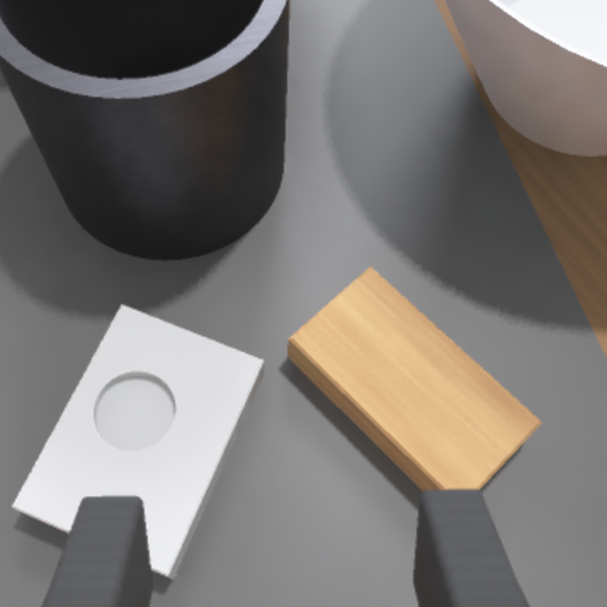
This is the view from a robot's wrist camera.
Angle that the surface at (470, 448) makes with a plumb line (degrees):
90
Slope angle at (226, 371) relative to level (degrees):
0
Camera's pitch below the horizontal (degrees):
66
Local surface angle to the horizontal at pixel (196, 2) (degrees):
90
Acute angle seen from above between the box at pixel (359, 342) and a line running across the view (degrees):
46
